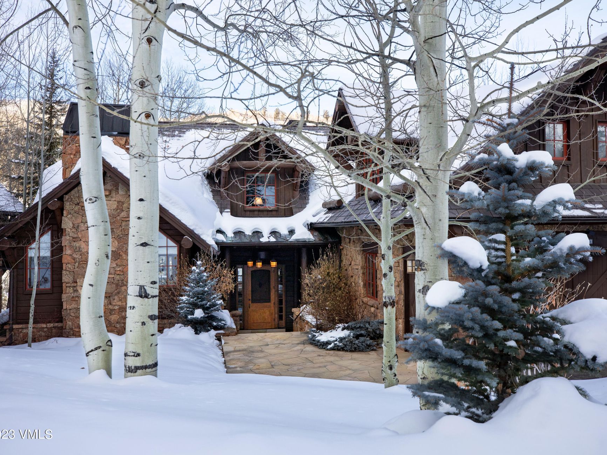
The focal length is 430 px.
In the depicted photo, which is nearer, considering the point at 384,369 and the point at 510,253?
the point at 510,253

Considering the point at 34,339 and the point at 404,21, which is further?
the point at 34,339

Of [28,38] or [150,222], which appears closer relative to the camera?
[150,222]

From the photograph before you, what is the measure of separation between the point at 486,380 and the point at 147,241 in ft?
11.2

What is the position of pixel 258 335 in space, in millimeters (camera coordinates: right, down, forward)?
(-1188, 2833, 11354)

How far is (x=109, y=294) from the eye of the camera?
35.6 feet

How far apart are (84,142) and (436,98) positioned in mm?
3689

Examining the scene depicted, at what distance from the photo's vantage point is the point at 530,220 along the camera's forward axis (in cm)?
314

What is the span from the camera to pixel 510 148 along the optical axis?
3.46 m

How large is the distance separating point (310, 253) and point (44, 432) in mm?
11501

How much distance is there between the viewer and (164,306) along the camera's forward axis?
1126 centimetres

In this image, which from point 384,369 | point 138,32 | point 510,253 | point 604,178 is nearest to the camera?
point 510,253

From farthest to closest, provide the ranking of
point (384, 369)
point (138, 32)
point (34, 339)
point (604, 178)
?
point (34, 339) → point (604, 178) → point (384, 369) → point (138, 32)

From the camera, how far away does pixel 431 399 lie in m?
2.64

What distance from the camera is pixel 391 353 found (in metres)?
5.86

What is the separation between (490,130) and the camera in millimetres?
7451

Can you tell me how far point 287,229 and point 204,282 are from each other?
3250 millimetres

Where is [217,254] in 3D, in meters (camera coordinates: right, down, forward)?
(-2.41, 0.76, 12.07)

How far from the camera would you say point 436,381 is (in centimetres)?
276

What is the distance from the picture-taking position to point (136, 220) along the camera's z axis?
4475mm

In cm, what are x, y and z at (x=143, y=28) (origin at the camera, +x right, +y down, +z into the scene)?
(-161, -201, 440)

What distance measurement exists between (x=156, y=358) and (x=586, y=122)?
33.0 feet

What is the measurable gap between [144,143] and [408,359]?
3.39m
